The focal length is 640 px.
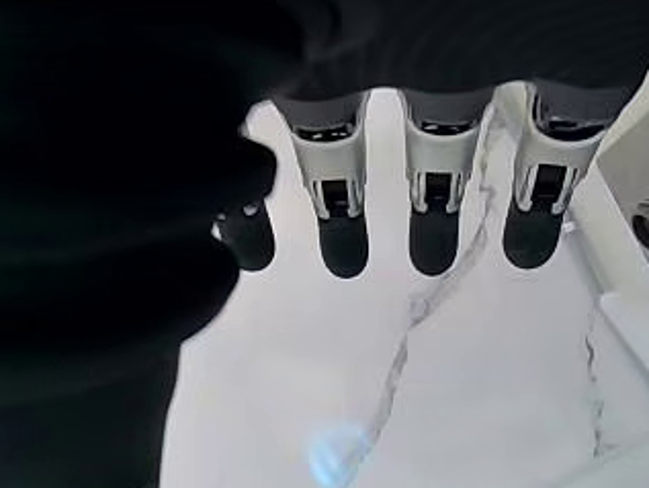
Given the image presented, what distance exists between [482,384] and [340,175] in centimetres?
35.1

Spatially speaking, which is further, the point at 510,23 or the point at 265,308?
the point at 265,308

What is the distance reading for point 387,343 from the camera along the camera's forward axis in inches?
19.32

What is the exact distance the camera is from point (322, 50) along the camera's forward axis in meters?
0.079

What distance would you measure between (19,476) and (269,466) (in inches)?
18.27

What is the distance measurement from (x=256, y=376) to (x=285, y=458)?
0.070 meters

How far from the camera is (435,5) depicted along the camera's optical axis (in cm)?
8.3

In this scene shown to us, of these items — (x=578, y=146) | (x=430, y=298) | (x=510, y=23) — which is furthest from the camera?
(x=430, y=298)

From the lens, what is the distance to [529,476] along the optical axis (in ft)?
1.554

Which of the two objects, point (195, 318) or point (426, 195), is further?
point (426, 195)

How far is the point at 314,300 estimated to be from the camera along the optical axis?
499mm

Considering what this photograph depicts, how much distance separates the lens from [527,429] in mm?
475

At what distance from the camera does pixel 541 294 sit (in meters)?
0.475

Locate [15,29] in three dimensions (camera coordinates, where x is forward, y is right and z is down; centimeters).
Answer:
(5.0, -2.1, -1.4)

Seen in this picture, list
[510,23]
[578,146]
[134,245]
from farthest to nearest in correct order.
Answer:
[578,146]
[510,23]
[134,245]

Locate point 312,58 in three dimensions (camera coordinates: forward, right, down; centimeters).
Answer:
(7.8, -0.1, -2.0)

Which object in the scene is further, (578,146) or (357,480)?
(357,480)

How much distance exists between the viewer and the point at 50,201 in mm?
54

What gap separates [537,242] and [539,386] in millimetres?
337

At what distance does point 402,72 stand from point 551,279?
0.414 m

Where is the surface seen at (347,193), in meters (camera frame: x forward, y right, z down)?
(0.178, 0.006, -0.013)

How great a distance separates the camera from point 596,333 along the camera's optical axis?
0.469m

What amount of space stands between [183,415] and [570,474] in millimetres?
308
